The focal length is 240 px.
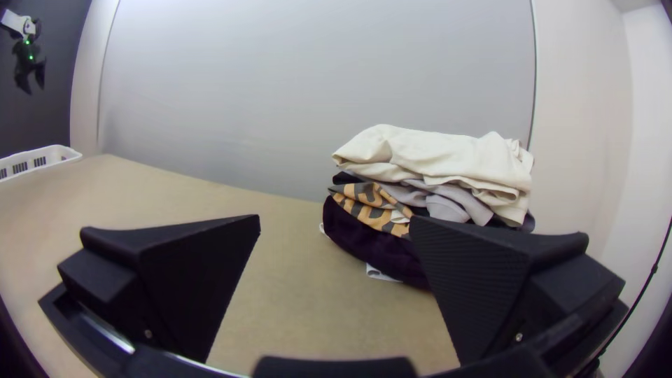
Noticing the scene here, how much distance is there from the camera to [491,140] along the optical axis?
0.28 meters

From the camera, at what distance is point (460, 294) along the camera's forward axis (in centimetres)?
6.4

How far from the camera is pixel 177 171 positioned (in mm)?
737

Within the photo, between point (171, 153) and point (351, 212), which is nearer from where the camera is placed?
point (351, 212)

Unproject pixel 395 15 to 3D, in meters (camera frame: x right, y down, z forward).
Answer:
(0.172, -0.420, 0.593)

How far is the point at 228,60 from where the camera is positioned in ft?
2.15

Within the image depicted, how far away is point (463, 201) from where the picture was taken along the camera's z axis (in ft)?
0.86

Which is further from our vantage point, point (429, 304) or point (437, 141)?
point (437, 141)

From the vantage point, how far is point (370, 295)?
0.27 m

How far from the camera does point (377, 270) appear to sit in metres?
0.32

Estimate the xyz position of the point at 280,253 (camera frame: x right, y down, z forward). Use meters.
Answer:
(-0.085, 0.141, 0.339)

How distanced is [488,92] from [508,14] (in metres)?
0.32

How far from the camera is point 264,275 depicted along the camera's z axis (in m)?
0.28

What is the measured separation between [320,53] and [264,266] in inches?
22.12

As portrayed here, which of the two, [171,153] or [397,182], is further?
[171,153]

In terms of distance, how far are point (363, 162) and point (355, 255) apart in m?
0.14

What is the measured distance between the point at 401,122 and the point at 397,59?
0.18 metres

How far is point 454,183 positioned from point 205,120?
73.4 centimetres

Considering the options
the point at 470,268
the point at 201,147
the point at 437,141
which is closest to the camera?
the point at 470,268

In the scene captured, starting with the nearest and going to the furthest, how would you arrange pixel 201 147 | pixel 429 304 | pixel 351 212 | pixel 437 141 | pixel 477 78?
1. pixel 429 304
2. pixel 437 141
3. pixel 351 212
4. pixel 477 78
5. pixel 201 147

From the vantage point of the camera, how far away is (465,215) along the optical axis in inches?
10.15

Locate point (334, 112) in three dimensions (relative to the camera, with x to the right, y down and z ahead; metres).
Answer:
(-0.007, -0.134, 0.661)

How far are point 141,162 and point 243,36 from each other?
65.9 centimetres
